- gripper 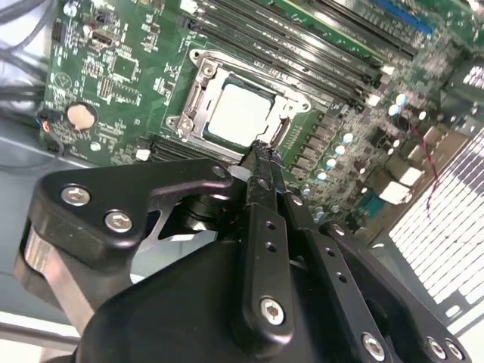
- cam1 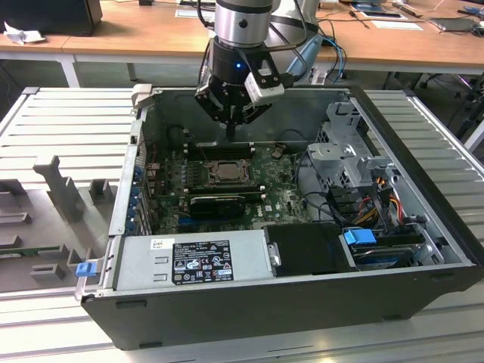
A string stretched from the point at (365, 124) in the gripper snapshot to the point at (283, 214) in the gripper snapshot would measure 17.4 cm.
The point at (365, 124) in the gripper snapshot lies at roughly 25.4 cm from the camera.
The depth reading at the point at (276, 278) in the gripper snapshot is 7.1 cm.
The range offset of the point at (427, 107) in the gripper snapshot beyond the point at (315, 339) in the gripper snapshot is 18.0 cm.
